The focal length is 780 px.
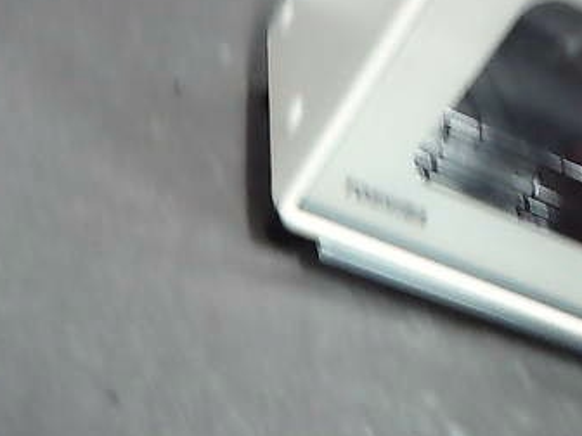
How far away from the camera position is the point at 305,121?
0.357 metres

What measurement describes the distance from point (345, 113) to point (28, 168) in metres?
0.140

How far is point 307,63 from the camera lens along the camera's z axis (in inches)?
15.43

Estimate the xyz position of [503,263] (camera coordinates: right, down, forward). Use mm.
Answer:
(99, 22, 375)

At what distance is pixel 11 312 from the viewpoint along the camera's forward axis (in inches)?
10.79

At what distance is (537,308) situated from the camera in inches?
15.33

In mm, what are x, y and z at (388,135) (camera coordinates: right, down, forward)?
(40, -34, 330)

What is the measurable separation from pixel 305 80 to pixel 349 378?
0.144 meters

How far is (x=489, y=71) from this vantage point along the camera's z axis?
31.5 cm

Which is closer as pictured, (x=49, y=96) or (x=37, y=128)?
(x=37, y=128)

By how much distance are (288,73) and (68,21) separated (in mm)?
143

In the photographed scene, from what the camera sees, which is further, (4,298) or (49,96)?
(49,96)

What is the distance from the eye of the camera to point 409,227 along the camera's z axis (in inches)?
14.17

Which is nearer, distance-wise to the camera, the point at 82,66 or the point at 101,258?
the point at 101,258

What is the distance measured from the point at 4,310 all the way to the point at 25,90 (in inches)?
6.05

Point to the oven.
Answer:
(539, 158)

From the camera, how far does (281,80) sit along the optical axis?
43.3 cm

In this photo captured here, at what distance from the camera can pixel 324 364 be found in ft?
1.096
